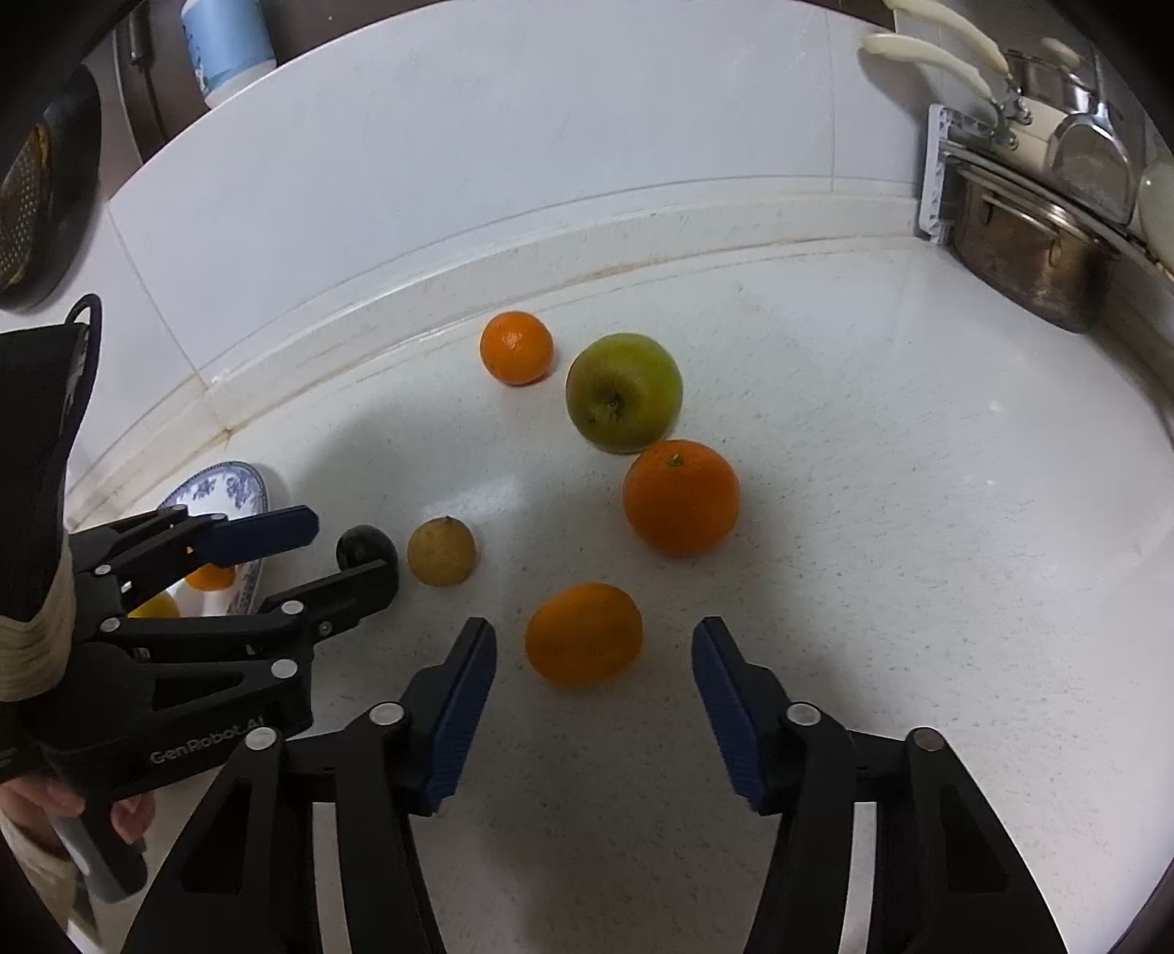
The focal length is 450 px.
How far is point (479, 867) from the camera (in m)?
0.103
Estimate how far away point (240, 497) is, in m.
0.216
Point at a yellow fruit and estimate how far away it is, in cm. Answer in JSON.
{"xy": [442, 551], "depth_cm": 15.5}
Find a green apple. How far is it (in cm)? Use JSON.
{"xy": [625, 382], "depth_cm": 16.6}
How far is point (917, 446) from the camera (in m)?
0.173
